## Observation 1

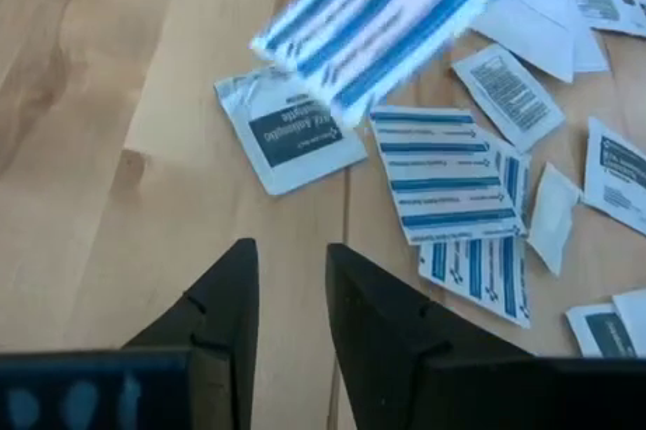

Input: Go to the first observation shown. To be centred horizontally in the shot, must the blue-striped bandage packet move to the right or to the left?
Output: left
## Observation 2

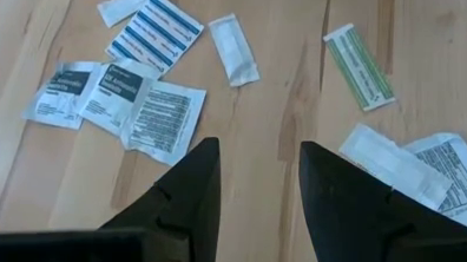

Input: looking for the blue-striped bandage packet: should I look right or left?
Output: left
